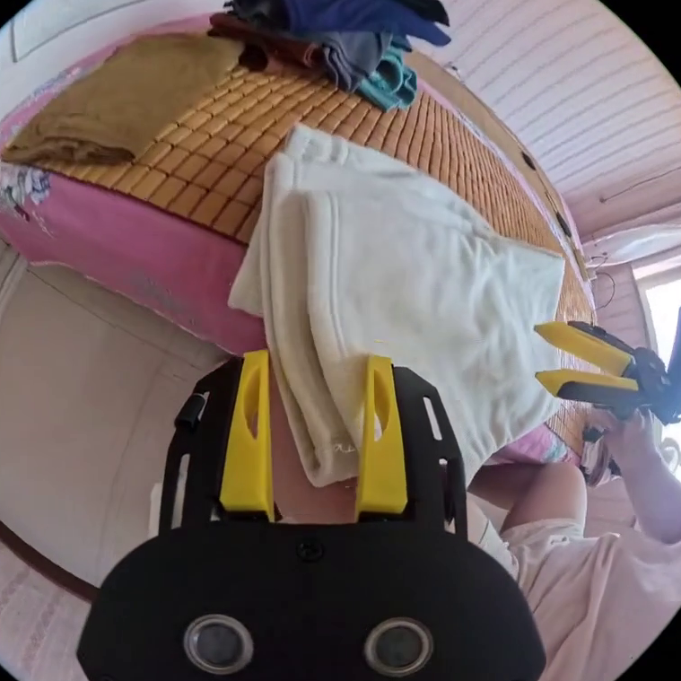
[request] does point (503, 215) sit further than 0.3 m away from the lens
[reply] Yes.
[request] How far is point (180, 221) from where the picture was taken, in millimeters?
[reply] Around 202 mm.
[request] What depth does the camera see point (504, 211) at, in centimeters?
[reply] Around 57.6 cm.
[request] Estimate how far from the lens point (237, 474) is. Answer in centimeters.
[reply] Around 6.2 cm.
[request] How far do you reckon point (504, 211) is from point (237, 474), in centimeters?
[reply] Around 81.9 cm.
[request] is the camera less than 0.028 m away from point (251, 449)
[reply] No.
